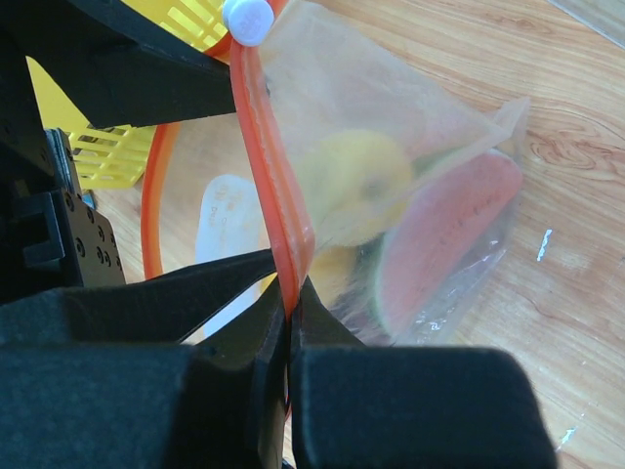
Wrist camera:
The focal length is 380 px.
<question>Pixel 162,223: how much farther than pixel 411,291 in cm?</question>
<answer>12.1</answer>
<question>Along the viewing direction, how far away is pixel 315,73 in cm?</question>
<answer>36.4</answer>
<question>Say the depth of pixel 496,15. Report lengths in cm.</question>
<answer>31.1</answer>
